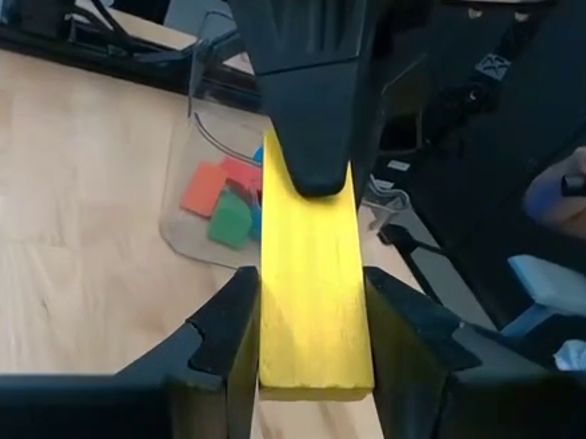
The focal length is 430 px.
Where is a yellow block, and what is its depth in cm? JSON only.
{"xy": [313, 347], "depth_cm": 8.9}
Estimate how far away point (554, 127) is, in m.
1.90
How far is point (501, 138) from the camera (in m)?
2.11
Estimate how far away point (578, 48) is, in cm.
183.9
